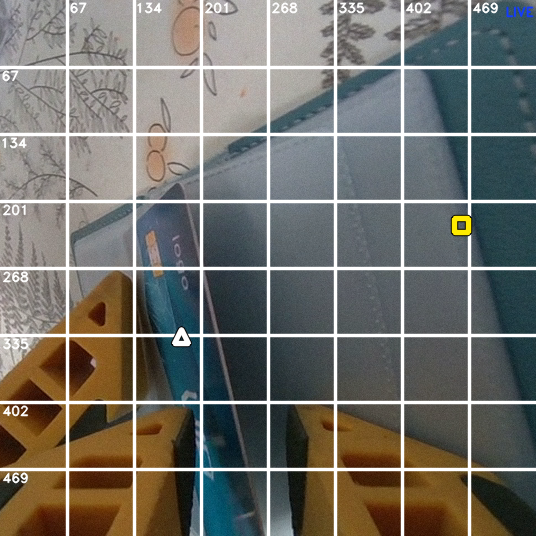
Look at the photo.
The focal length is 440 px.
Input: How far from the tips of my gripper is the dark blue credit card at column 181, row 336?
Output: 2.3 cm
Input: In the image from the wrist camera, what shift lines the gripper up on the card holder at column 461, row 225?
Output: 3.2 cm right / 4.9 cm up
